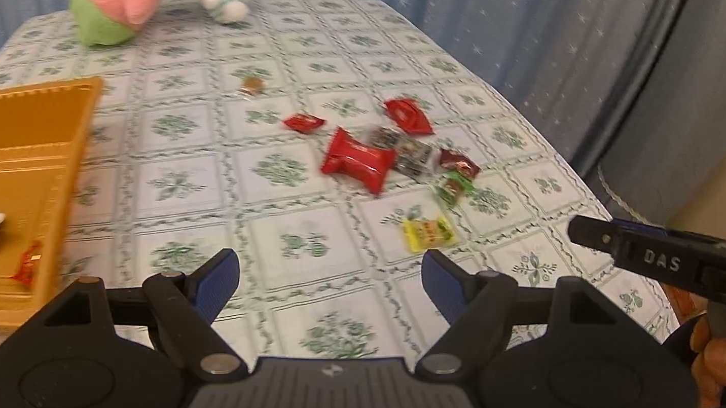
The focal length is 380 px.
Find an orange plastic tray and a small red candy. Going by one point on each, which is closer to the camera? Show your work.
Orange plastic tray: at (10, 148), depth ≈ 32.5 cm
Small red candy: at (348, 157), depth ≈ 36.0 cm
Depths: 32.5 < 36.0
Answer: orange plastic tray
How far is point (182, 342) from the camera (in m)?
0.065
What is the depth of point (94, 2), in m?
0.441
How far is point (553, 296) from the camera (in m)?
0.079
